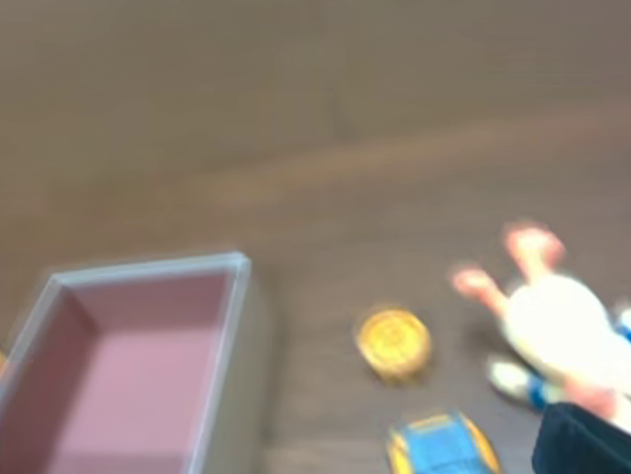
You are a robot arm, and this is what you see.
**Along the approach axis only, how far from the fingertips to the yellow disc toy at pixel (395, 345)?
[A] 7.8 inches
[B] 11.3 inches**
B

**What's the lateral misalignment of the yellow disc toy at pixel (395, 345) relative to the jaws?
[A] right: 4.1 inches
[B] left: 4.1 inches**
A

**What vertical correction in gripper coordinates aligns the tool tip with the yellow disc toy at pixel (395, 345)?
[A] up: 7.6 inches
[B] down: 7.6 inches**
B

